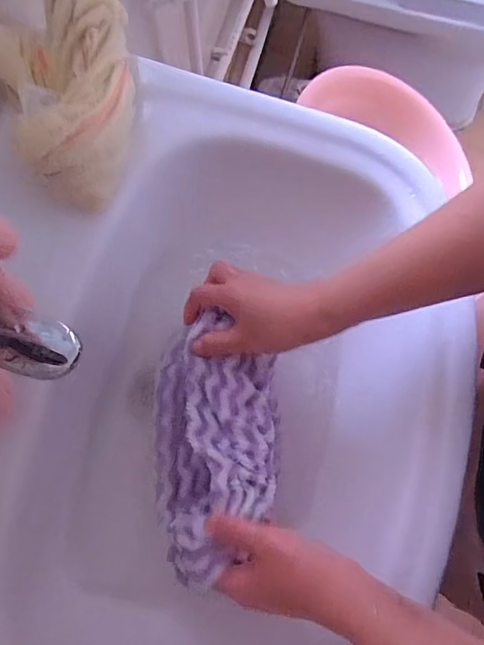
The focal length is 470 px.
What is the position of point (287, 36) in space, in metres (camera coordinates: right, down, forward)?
(0.112, -0.693, 1.186)

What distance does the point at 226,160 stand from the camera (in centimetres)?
44.8

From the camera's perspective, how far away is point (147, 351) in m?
0.49

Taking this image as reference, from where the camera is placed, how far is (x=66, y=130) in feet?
1.17

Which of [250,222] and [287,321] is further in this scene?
[250,222]

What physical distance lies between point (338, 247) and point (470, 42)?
1017 millimetres

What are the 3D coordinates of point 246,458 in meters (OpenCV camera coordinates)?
(0.004, 0.114, 0.386)

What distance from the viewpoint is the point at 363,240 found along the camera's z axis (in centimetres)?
47.2

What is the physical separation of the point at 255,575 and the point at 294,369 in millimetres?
225

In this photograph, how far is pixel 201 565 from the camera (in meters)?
0.33

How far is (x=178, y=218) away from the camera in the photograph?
0.47 m

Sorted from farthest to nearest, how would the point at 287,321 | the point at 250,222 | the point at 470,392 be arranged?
the point at 250,222 → the point at 470,392 → the point at 287,321

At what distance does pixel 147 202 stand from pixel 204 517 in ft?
0.96

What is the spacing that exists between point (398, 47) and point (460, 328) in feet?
3.51

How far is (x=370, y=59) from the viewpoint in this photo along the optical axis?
1262 millimetres

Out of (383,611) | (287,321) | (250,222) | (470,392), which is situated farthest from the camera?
(250,222)

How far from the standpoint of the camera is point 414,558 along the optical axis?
39.2cm

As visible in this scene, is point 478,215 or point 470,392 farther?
point 470,392

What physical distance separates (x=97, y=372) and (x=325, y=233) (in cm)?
27.0

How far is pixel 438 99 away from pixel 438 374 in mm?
1202

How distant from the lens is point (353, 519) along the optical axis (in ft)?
1.40

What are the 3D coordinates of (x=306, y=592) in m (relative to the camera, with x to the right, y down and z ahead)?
(0.041, 0.171, 0.284)

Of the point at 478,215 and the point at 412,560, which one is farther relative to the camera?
the point at 412,560
